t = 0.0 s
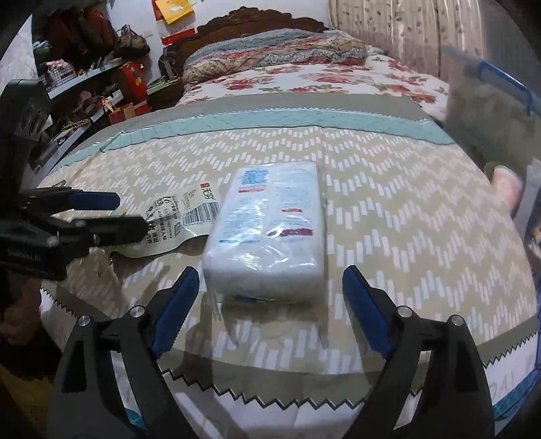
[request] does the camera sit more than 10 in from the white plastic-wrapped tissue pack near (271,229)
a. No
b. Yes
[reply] a. No
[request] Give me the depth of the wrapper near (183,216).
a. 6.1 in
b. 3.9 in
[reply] a. 6.1 in
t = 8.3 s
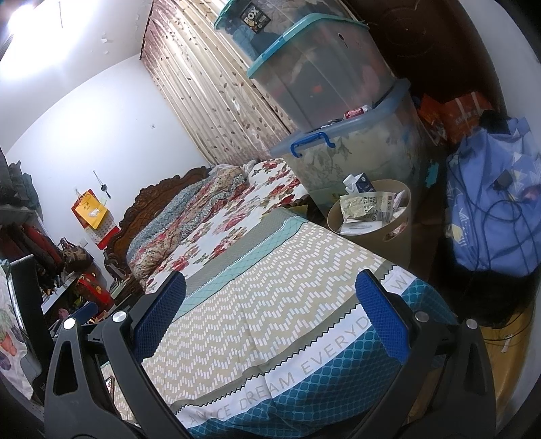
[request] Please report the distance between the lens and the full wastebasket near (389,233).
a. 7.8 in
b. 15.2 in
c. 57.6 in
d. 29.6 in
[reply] b. 15.2 in
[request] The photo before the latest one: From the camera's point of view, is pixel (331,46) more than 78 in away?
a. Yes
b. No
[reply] b. No
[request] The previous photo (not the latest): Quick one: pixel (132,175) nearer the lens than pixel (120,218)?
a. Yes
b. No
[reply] b. No
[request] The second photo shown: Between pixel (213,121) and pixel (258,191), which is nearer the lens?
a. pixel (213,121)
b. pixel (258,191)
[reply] b. pixel (258,191)
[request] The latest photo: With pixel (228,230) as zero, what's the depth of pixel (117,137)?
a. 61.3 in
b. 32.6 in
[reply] b. 32.6 in
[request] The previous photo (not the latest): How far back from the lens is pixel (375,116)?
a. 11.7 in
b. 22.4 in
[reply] a. 11.7 in
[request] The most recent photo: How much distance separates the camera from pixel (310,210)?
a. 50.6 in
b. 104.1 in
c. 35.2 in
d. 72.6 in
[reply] c. 35.2 in
